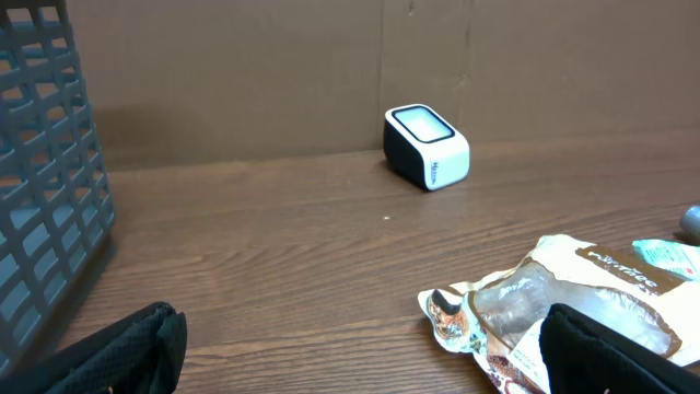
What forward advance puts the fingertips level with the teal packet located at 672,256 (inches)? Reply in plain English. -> Estimated 7.9 inches.
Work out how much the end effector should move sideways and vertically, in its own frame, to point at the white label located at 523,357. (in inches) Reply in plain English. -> It's 4.7 inches to the right and 5.2 inches down.
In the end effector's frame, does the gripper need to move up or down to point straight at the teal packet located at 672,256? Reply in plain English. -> Move the gripper down.
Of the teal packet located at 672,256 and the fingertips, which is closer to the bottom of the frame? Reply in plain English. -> The fingertips are nearer the bottom of the frame than the teal packet located at 672,256.
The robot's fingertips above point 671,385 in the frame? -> Yes.
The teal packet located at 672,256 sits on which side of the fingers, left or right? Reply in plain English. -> Right, no doubt.
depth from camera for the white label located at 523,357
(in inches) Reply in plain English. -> It's 9.5 inches away.
